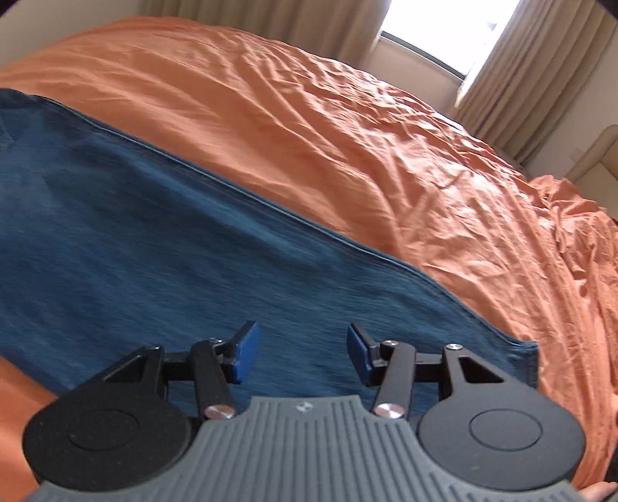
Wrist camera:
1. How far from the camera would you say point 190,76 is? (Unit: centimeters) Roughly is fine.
39
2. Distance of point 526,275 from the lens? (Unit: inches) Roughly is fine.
15
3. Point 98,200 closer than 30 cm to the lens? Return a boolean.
True
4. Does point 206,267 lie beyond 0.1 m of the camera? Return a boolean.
True
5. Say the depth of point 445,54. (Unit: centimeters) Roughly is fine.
128
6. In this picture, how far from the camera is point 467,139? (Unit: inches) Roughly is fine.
31
